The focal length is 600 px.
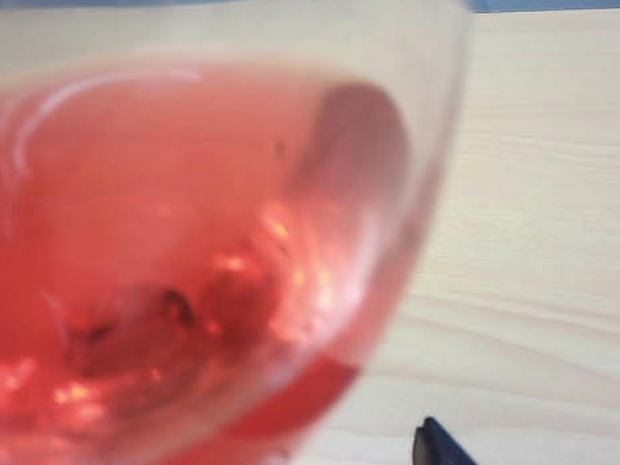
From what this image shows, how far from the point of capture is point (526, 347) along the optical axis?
0.20 meters

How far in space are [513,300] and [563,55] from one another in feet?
0.78

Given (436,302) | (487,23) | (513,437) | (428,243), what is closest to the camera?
(513,437)

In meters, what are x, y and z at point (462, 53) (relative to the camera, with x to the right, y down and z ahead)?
(0.104, -0.122, 0.416)

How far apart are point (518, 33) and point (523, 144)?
166 millimetres

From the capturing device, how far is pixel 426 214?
269 millimetres

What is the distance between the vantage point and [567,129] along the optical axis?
0.32 m

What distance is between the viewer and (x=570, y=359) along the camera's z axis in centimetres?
19.8

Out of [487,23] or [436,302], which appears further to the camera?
[487,23]

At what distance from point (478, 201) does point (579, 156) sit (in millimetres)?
60

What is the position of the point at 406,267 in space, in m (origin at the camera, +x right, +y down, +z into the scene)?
(0.038, 0.014, 0.242)

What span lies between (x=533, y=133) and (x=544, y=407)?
0.564 ft

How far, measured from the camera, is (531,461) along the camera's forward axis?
17.1cm

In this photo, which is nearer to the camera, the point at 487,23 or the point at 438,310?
the point at 438,310

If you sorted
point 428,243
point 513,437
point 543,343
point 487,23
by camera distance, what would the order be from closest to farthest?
1. point 513,437
2. point 543,343
3. point 428,243
4. point 487,23

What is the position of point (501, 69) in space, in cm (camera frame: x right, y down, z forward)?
(12.0, -10.3, 38.6)

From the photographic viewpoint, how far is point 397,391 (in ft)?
0.64

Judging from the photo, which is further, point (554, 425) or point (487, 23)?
point (487, 23)

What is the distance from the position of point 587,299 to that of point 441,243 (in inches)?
2.25

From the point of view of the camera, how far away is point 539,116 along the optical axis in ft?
1.08

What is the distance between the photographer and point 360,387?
7.76 inches

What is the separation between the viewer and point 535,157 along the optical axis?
0.30 metres

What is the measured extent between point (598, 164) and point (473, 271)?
9.7 cm
